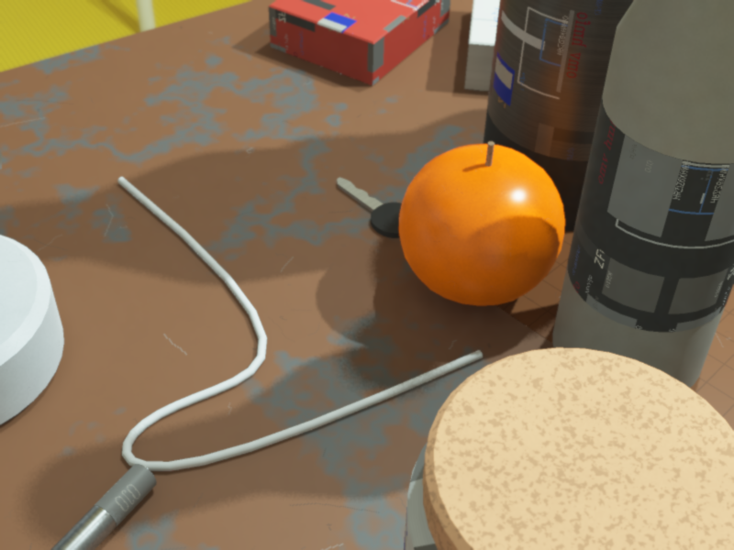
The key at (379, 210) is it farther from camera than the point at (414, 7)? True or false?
False.

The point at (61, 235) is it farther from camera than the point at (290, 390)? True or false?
True.

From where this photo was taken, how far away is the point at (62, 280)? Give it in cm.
About 43.5 cm from the camera.

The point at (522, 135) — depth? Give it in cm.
43.8 cm.

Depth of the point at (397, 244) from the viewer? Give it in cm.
I'd estimate 45.5 cm.

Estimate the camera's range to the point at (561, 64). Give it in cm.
That's 40.7 cm.

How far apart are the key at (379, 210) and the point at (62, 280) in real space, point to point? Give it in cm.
~14.3 cm

